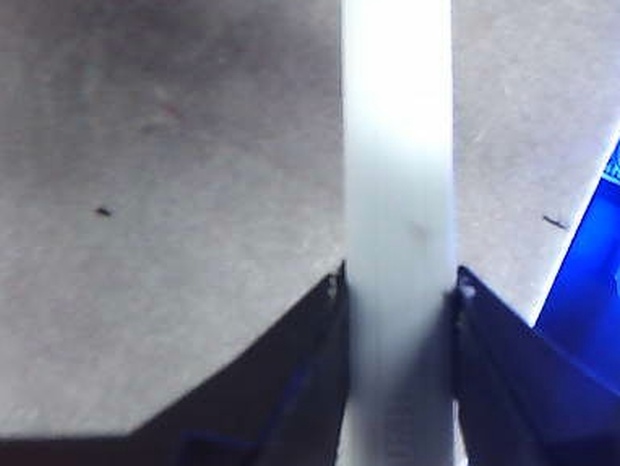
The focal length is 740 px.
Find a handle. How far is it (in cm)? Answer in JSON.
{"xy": [396, 78], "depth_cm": 11.7}
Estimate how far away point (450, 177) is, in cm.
11.9
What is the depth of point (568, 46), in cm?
25.3
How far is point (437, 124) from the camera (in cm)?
11.7
